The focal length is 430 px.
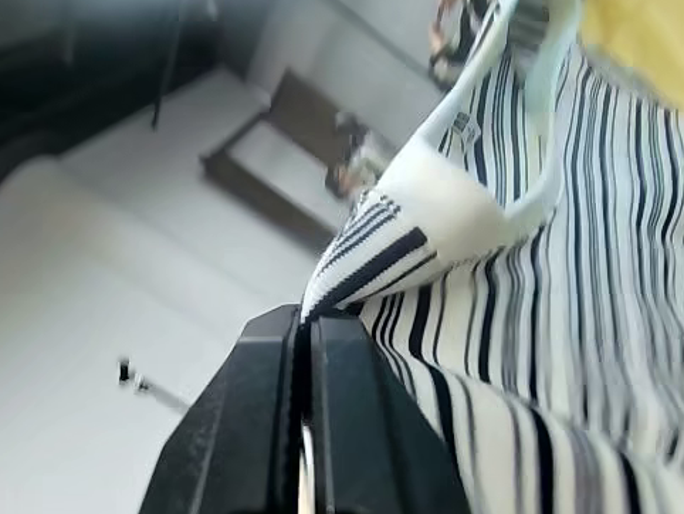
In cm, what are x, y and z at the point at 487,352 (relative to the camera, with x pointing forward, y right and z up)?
(11.7, 3.9, -2.6)

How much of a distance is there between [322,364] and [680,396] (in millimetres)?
143

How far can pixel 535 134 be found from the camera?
5.49 inches

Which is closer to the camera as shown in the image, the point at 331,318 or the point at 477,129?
the point at 331,318

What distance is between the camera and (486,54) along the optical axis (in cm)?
13.3

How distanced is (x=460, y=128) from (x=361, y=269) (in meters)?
0.07

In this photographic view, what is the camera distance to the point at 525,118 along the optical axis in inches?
5.61

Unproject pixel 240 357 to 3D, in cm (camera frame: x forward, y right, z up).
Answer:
(7.1, -1.7, -1.7)

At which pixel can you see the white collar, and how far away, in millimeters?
(500, 87), 146 millimeters

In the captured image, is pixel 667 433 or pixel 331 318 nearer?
pixel 331 318

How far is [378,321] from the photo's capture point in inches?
3.96

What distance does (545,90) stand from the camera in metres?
0.14

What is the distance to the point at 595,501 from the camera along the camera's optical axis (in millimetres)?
100

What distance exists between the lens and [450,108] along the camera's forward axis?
0.12 meters

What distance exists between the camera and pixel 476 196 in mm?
102

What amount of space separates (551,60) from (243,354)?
13.6cm
